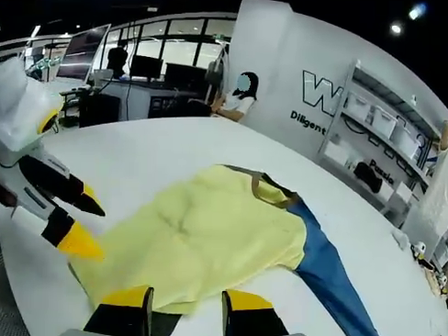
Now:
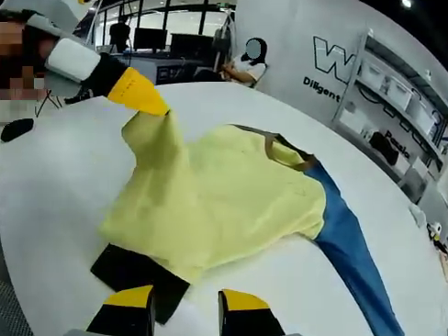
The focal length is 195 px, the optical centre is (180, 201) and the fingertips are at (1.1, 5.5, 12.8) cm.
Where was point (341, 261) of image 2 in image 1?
[320, 288]
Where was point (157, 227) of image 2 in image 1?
[148, 260]
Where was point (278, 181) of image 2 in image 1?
[262, 218]
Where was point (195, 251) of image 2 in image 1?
[184, 284]
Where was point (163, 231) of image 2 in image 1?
[154, 265]
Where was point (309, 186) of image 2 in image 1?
[291, 222]
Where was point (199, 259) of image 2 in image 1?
[189, 292]
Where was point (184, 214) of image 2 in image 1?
[174, 249]
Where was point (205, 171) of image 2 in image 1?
[194, 209]
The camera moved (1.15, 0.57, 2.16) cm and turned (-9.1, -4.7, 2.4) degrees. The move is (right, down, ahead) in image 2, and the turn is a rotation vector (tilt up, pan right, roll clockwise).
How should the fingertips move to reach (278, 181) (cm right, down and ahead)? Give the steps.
In image 1: (262, 218)
Lens distortion: too large to triangulate
Depth by eye ≈ 26.6 cm
Right of the camera ≈ 14.8 cm
Down from the camera ≈ -2.9 cm
From the fingertips = (right, down, depth) − fingertips = (14.8, -2.9, 26.6) − (1.1, 5.5, 12.8) = (13.7, -8.4, 13.8) cm
Between the fingers? no
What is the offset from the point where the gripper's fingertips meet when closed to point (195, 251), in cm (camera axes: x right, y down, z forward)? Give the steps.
In image 1: (184, 284)
Lens distortion: small
Corrected for the turn = (184, 284) rotated by (9.1, 4.7, -2.4) degrees = (202, 249)
Shift in x = 202 − 195 = 7 px, too small to triangulate
Depth by eye ≈ 16.1 cm
Right of the camera = (x − centre x) × depth / focal length = (195 − 180) × 16.1 / 195 = 1.2 cm
Down from the camera = (y − centre y) × depth / focal length = (251 − 201) × 16.1 / 195 = 4.1 cm
From the fingertips = (right, down, depth) − fingertips = (1.2, 4.1, 16.1) − (1.1, 5.5, 12.8) = (0.1, -1.4, 3.3) cm
Between the fingers? no
